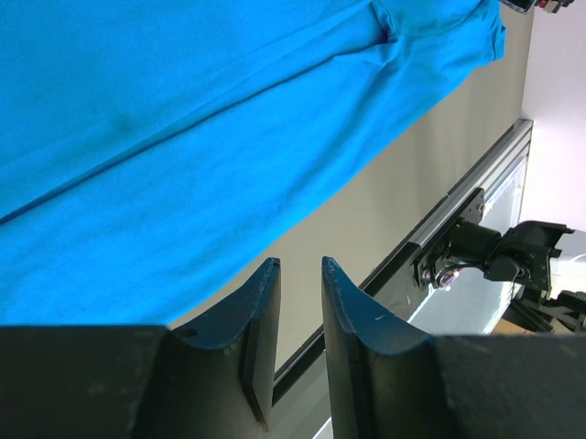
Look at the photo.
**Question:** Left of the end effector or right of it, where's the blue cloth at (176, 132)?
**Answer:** left

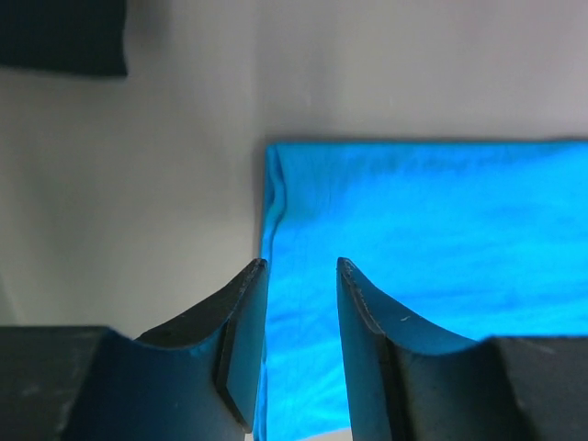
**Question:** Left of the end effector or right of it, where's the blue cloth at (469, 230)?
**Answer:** right

